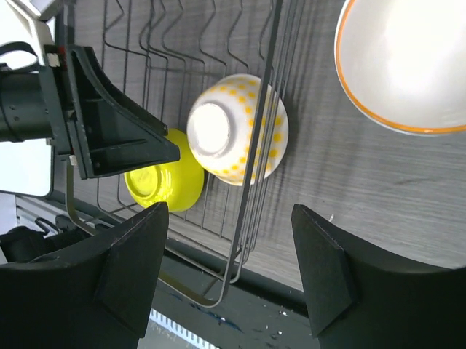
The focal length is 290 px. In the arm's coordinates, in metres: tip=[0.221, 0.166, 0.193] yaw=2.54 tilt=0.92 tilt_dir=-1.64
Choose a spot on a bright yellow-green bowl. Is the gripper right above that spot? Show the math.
Bright yellow-green bowl: pixel (175, 183)
Where the gripper would land: (326, 175)
Error right in the picture ≈ -0.154 m
Error up in the picture ≈ -0.015 m
Picture right, in the arm's axes = (cos(yaw), sin(yaw)) = (cos(2.54), sin(2.54)) = (-0.824, 0.566)
Picture up, in the arm's axes = (-sin(yaw), cos(yaw)) = (-0.566, -0.824)
Move = error right · picture right + error up · picture up = -0.154 · (-0.824, 0.566) + (-0.015) · (-0.566, -0.824) = (0.135, -0.075) m
New position = tip + move = (0.221, 0.166) + (0.135, -0.075) = (0.356, 0.091) m
Distance to move = √(0.135² + (-0.075)²) = 0.154 m
Lined up (within 0.02 m)? 0.154 ≥ 0.02, so no
